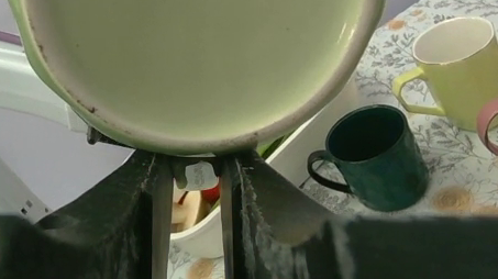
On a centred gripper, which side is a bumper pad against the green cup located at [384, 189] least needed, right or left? left
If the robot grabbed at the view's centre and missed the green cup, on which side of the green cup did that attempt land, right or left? left
